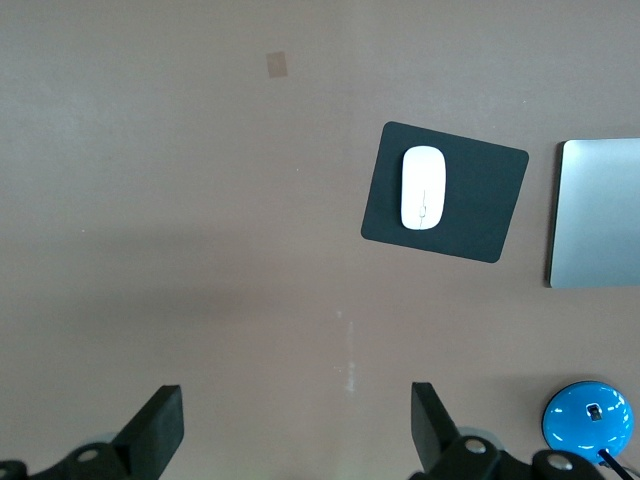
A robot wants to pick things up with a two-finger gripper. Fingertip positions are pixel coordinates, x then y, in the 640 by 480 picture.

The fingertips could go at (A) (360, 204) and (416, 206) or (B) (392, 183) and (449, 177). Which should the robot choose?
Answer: B

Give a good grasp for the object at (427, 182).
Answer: [[393, 186], [448, 188]]

